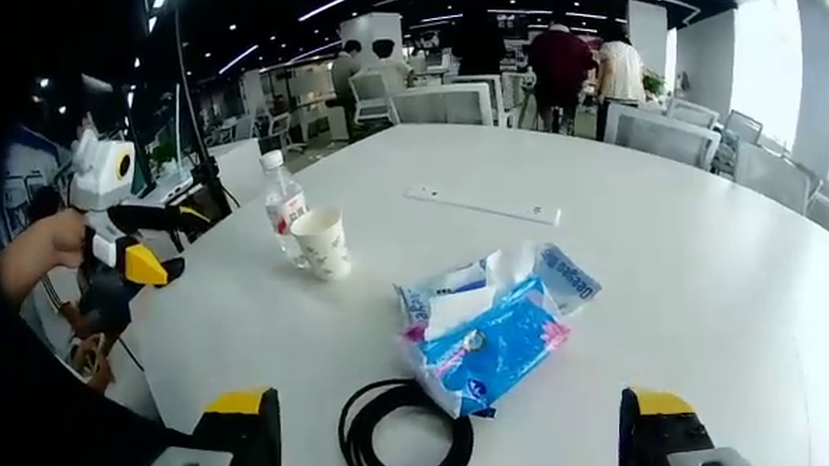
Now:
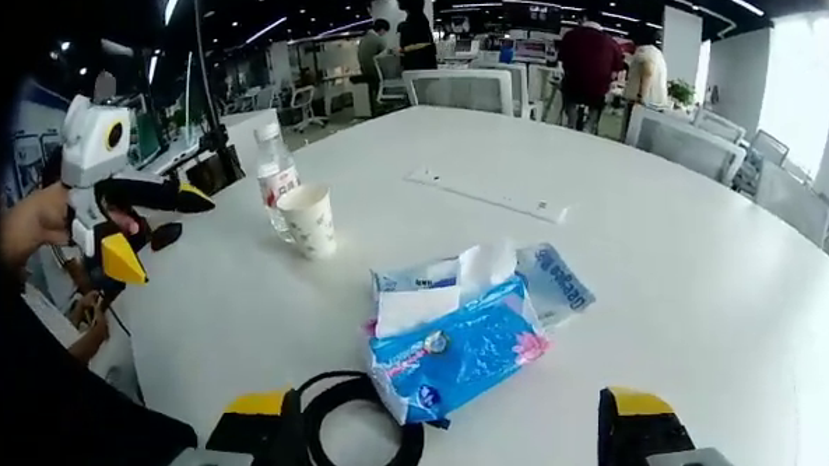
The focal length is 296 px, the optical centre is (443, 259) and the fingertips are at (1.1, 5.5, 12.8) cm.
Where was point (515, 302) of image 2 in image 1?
[536, 297]
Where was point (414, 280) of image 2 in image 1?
[435, 290]
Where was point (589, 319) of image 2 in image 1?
[598, 307]
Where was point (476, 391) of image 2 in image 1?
[514, 378]
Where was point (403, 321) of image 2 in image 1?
[447, 322]
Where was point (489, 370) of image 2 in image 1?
[524, 358]
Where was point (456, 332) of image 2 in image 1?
[489, 329]
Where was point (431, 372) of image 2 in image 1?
[474, 367]
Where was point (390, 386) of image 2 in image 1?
[440, 384]
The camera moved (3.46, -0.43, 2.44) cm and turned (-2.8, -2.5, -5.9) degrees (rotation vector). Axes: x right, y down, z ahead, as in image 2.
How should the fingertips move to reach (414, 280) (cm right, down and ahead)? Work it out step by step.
In image 1: (435, 290)
Lens distortion: small
Corrected for the turn = (435, 290) rotated by (2.8, 2.5, 5.9) degrees = (446, 275)
Shift in x = 446 - 414 = 32 px
Pixels from centre = 446 - 443 = 3 px
Depth = (focal length × move right - pixels from centre × move ahead) / shift = (296 × 3.46 - 3 × 2.44) / 32 = (1024.16 - 7.32) / 32 = 1016.84 / 32 = 31.8 cm
Right of the camera = (x - centre x) × depth / focal length = (414 - 443) × 31.8 / 296 = -3.1 cm
Down from the camera = (y - centre y) × depth / focal length = (280 - 259) × 31.8 / 296 = 2.3 cm
From the fingertips = (right, down, depth) - fingertips = (-3.1, 2.3, 31.8) - (1.1, 5.5, 12.8) = (-4.2, -3.2, 19.0) cm
Between the fingers? no
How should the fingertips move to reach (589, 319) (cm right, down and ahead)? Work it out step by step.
In image 1: (598, 307)
Lens distortion: too large to triangulate
Depth ≈ 29.2 cm
Right of the camera ≈ 15.9 cm
Down from the camera ≈ 6.6 cm
From the fingertips = (right, down, depth) - fingertips = (15.9, 6.6, 29.2) - (1.1, 5.5, 12.8) = (14.8, 1.1, 16.4) cm
Between the fingers? no
